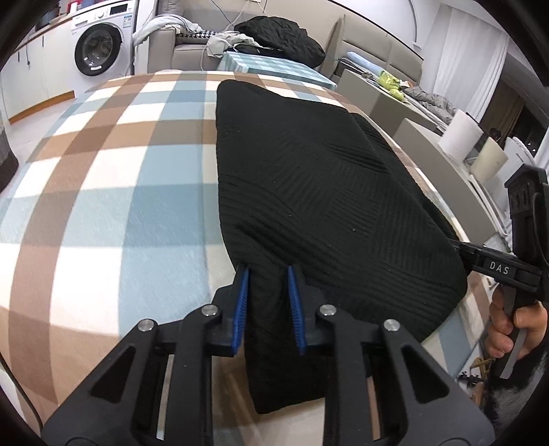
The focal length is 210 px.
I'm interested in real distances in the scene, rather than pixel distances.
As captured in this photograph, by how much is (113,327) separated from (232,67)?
56.20 inches

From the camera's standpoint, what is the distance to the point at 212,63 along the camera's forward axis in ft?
4.563

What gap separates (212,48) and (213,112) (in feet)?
5.098

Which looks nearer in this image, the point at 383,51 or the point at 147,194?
the point at 147,194

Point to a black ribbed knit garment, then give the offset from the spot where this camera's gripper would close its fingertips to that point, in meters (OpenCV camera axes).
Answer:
(326, 191), offset (0.056, -0.057, 0.060)

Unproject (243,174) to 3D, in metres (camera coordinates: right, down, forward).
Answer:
(-0.019, -0.034, 0.171)

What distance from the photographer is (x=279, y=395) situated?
0.308 feet

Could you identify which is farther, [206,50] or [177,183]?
[206,50]

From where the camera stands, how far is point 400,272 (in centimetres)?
15.3

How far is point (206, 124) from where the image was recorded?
27.6 centimetres

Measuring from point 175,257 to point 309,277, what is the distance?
0.325ft

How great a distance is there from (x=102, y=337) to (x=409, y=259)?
0.260 m

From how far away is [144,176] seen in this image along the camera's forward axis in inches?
7.52

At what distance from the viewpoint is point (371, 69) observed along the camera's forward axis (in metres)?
1.949

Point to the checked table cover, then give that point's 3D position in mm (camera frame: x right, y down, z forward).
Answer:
(120, 205), at (-135, -10, 163)

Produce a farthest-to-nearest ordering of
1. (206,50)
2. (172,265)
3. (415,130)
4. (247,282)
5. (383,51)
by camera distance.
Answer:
(383,51) → (206,50) → (415,130) → (172,265) → (247,282)

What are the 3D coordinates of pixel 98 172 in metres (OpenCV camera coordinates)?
(-0.187, -0.049, 0.179)

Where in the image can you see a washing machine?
[97, 51]

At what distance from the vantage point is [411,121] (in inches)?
18.72

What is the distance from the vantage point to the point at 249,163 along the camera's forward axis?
0.180 m
